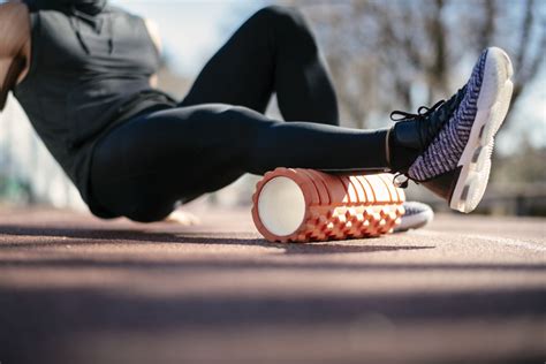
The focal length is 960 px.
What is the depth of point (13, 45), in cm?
210.3
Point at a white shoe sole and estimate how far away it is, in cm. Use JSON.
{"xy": [484, 131], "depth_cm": 167.9}
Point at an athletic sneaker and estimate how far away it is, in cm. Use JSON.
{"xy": [456, 135], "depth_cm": 168.9}
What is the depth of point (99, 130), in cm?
212.9
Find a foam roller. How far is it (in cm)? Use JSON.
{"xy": [325, 205], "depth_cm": 183.6}
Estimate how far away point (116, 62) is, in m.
2.260
